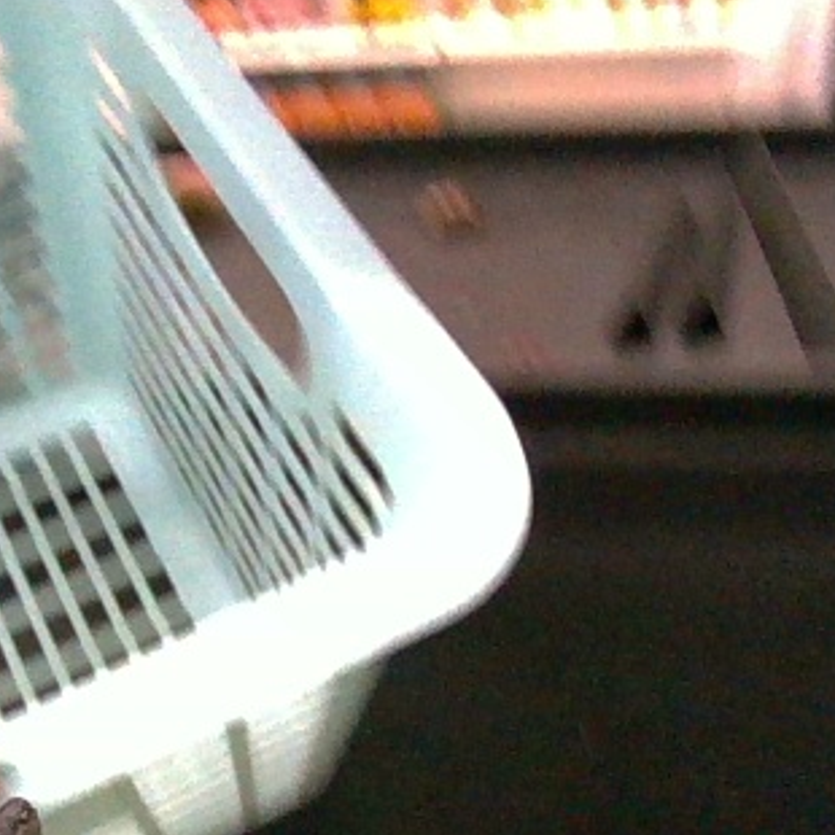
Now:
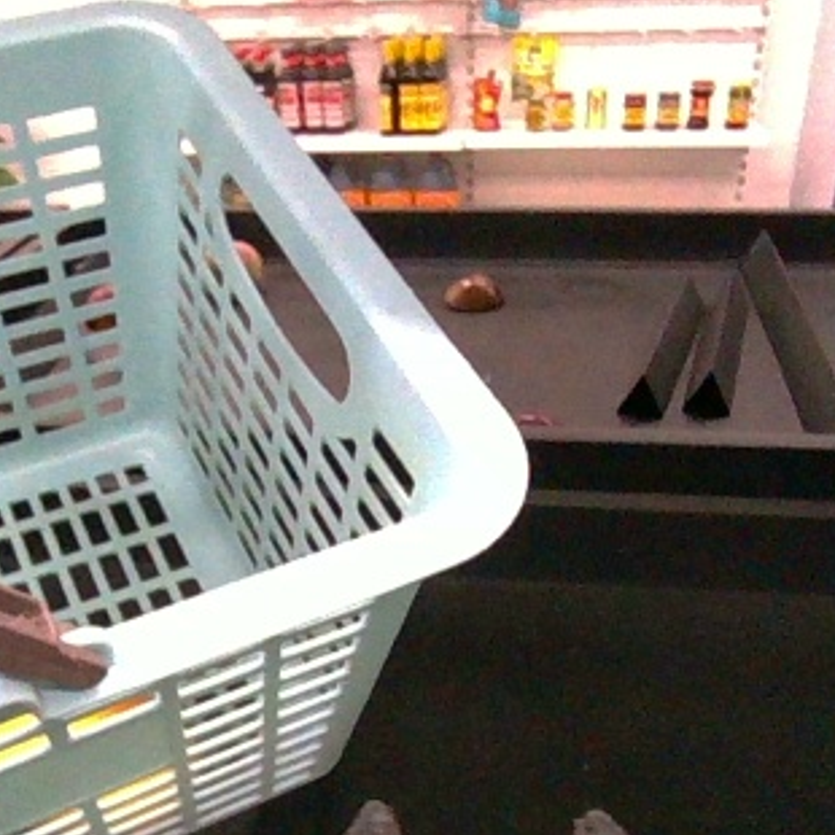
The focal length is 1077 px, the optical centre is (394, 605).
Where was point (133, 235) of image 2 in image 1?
[57, 186]
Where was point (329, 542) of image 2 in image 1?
[302, 547]
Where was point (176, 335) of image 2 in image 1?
[118, 291]
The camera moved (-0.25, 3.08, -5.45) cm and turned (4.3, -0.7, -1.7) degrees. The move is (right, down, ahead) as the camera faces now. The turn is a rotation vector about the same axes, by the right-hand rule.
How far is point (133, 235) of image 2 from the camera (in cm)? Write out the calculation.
Match in image 1: (57, 186)
Lens distortion: small
With the camera's turn undone = (57, 186) rotated by (-4.3, 0.7, 1.7) degrees = (91, 269)
Disparity in x = 91 - 133 = -42 px
Pixels from centre = 91 - 394 = -303 px
Depth = (focal length · move right - pixels from centre · move ahead) / disparity = (1077 · (-0.25) - (-303) · (-5.45)) / (-42) = (-269.25 - 1651.35) / (-42) = -1920.6 / (-42) = 45.7 cm
